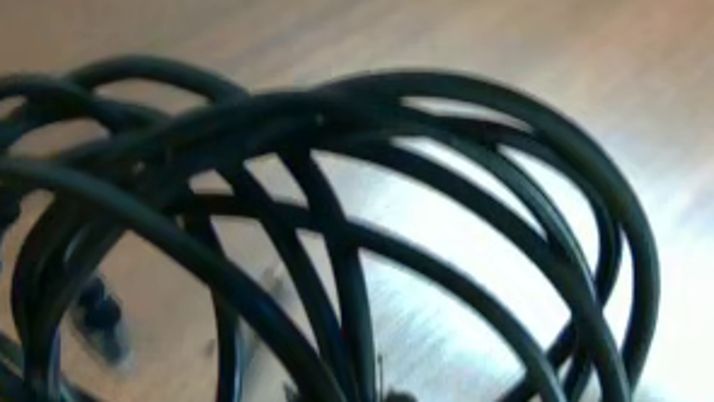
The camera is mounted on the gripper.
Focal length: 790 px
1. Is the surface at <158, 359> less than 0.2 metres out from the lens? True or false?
false
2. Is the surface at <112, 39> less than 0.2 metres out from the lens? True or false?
false
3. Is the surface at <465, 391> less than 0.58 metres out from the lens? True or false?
true
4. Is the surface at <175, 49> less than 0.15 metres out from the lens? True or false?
false
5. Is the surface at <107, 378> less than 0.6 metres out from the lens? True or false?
true
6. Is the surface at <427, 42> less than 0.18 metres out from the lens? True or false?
false
